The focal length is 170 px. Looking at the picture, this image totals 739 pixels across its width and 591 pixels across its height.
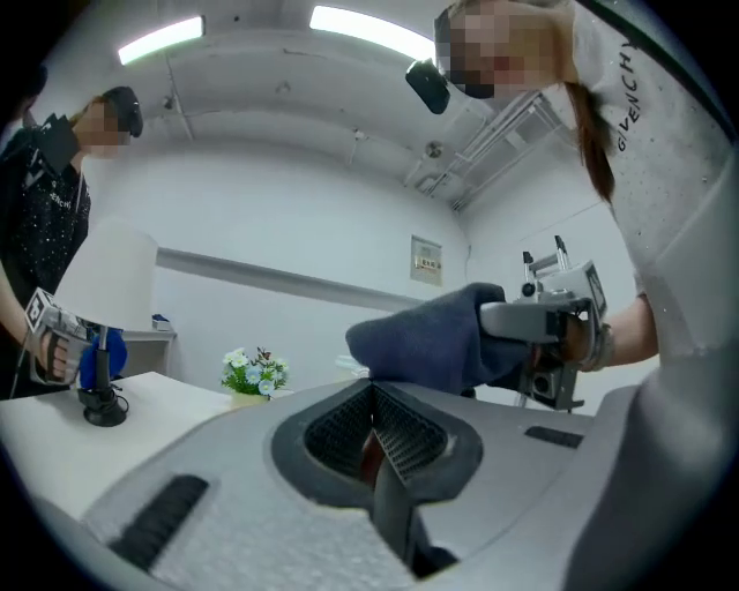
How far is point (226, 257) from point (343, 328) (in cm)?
127.6

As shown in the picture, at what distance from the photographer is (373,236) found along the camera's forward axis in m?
1.849

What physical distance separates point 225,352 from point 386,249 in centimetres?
188.4

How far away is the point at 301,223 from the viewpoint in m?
1.589

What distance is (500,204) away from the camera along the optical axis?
5.983 feet

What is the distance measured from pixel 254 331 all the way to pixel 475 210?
125.71 inches

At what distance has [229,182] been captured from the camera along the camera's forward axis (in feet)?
4.499

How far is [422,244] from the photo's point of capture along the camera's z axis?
6.870ft

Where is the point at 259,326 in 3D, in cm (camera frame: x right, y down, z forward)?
(-98.8, 28.4, 139.8)

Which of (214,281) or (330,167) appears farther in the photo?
(330,167)

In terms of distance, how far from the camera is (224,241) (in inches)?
51.37

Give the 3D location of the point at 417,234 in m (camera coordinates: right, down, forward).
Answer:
(0.600, -0.751, 2.086)

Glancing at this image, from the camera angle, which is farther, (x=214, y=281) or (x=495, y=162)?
(x=495, y=162)

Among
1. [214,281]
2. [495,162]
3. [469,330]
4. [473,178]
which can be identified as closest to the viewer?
[469,330]

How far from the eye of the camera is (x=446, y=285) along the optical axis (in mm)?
2114

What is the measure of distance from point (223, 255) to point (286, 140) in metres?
1.650

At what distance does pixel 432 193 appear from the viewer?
93.44 inches
